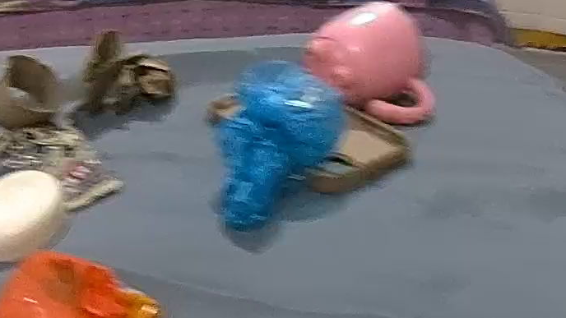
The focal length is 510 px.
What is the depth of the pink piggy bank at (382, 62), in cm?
38.4
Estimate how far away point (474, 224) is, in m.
0.264
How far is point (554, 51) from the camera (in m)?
2.458
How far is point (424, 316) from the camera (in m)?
0.209
